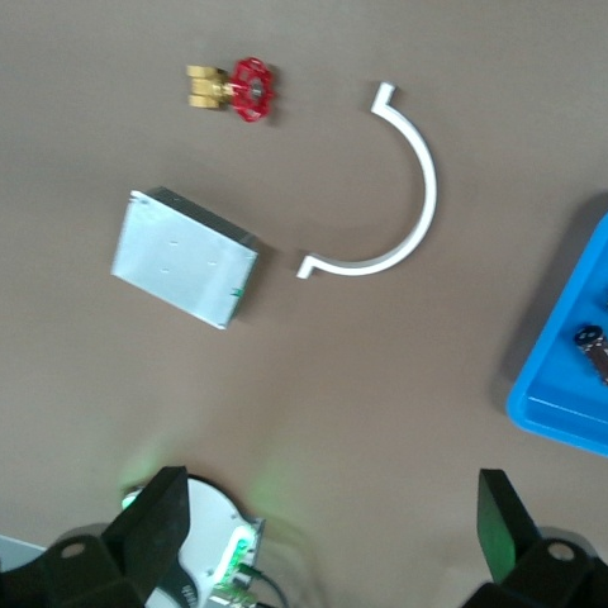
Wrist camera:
(1) If the photo were a map with north at the top, would the red-handled brass valve be north of the dark brown cylindrical capacitor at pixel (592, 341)?
Solution: yes
(2) Suppose the right side of the image were blacked out. Would the dark brown cylindrical capacitor be hidden?
Solution: yes
(3) If the aim is to nudge the dark brown cylindrical capacitor so it ends up further from the red-handled brass valve, should the gripper contact the dark brown cylindrical capacitor on its left or right side from the camera's perspective?
Solution: left
(4) If a banner gradually covered the image from the bottom up, which of the red-handled brass valve or the dark brown cylindrical capacitor would be hidden first?
Solution: the dark brown cylindrical capacitor
(5) Which side of the red-handled brass valve do I put my fingers on to slide it farther from the gripper, right or left, in the camera view?
Solution: right
(6) Where would you grab the perforated metal box at pixel (184, 253), its left or right side, to pull it in toward the middle of the image?
Solution: right
